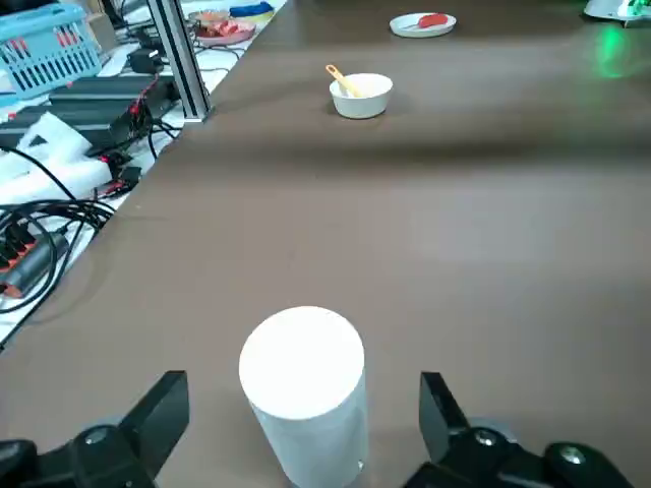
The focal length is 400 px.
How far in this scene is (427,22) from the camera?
3.596 feet

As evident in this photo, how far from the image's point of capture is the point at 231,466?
0.321 metres

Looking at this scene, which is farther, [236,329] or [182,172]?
[182,172]

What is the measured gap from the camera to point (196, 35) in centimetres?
119.8

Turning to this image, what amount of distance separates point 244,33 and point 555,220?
42.98 inches

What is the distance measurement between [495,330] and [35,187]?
0.625 m

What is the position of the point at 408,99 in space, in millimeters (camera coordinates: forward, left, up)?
(793, -164, 304)

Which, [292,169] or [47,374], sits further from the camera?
[292,169]

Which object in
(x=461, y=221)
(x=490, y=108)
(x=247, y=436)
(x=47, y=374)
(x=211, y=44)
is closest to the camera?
(x=247, y=436)

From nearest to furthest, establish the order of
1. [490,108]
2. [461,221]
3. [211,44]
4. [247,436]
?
[247,436] < [461,221] < [490,108] < [211,44]

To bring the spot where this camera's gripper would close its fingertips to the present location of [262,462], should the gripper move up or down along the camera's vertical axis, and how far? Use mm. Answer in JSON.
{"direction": "down", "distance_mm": 124}

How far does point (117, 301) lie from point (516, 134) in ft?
2.131

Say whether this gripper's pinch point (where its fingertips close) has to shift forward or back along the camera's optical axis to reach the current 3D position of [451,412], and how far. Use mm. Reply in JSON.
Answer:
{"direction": "back", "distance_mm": 45}

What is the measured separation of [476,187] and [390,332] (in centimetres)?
27.9

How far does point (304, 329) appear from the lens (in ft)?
0.646

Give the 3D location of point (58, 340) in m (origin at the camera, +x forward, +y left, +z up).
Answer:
(0.432, 0.297, -0.100)

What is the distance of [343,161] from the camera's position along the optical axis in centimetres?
64.6

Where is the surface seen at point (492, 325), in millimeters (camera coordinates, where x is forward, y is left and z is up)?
(395, -166, -77)

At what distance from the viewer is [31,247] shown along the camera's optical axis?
509 mm

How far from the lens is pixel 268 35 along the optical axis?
1.214 metres

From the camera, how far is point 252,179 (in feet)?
2.068

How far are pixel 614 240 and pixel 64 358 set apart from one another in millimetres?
632

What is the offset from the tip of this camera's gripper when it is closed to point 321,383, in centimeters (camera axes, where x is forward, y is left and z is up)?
(1.9, -0.6, -0.9)

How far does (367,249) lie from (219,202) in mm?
245

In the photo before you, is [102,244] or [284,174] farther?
[284,174]

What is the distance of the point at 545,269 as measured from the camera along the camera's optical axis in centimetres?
44.1

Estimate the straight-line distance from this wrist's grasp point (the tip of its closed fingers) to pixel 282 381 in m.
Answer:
0.026
